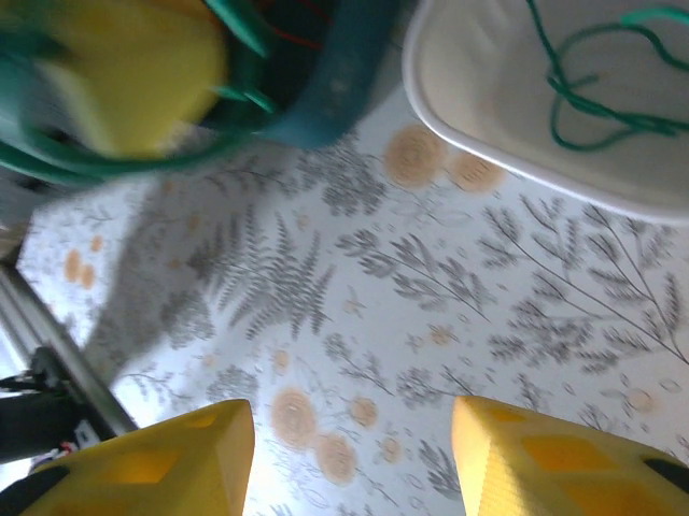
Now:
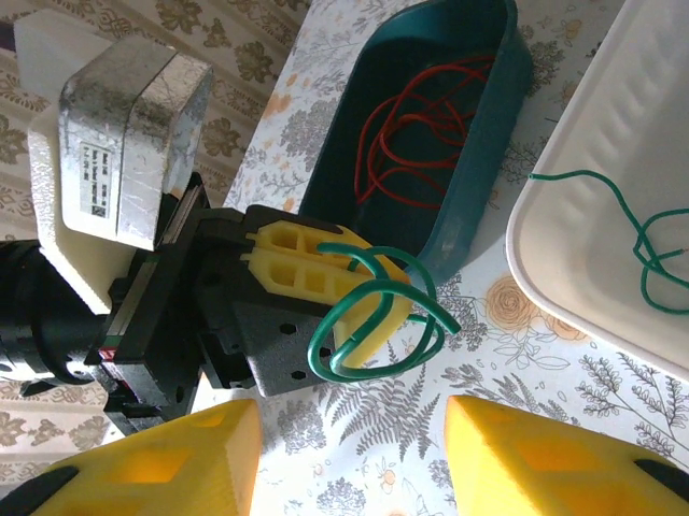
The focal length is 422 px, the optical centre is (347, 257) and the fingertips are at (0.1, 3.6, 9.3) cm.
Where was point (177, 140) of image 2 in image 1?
out of view
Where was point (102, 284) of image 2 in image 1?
out of view
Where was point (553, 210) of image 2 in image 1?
[461, 32]
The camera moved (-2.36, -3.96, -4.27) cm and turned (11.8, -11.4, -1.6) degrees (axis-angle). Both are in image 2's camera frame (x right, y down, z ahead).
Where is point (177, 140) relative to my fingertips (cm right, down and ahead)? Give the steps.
Match in image 1: out of view, so can't triangulate
Depth by eye ≈ 9.9 cm
Right of the camera = (x - centre x) · depth / focal length = (177 - 347) · 9.9 / 422 = -4.0 cm
Down from the camera = (y - centre y) · depth / focal length = (140 - 257) · 9.9 / 422 = -2.7 cm
From the fingertips = (right, down, depth) - fingertips = (-4.0, -2.7, 9.9) - (0.1, 3.6, 9.3) = (-4.1, -6.3, 0.6) cm
If I closed now, would that point be between the fingertips? no
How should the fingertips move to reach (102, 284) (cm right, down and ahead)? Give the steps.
Match in image 1: out of view, so can't triangulate
Depth by eye ≈ 13.3 cm
Right of the camera = (x - centre x) · depth / focal length = (102 - 347) · 13.3 / 422 = -7.7 cm
Down from the camera = (y - centre y) · depth / focal length = (284 - 257) · 13.3 / 422 = 0.9 cm
From the fingertips = (right, down, depth) - fingertips = (-7.7, 0.9, 13.3) - (0.1, 3.6, 9.3) = (-7.8, -2.7, 4.0) cm
If I closed now, would that point be between the fingertips? no
